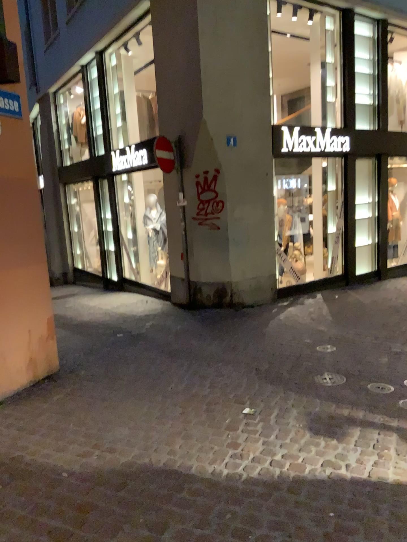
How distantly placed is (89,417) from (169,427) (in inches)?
24.3

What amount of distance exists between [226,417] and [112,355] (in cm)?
182

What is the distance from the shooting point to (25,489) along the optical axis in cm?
240

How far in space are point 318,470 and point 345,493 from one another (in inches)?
9.1

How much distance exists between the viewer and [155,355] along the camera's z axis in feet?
15.3

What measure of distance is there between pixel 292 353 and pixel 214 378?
3.42 ft

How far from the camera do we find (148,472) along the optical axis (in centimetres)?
255

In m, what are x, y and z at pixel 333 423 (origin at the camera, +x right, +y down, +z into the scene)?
(0.89, 1.08, 3.07)

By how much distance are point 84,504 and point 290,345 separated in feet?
10.1

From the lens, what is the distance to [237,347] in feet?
16.1

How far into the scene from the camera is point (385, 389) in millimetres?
3641

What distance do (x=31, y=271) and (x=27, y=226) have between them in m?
0.39

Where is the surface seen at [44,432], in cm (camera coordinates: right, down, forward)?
(-106, 112, 303)

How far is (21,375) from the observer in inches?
152

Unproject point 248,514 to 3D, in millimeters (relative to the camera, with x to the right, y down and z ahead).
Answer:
(219, 1203, 2174)

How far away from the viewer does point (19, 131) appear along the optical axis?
3.83m

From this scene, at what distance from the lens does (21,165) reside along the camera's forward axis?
3.88 metres

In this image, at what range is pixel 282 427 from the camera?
3.04 m
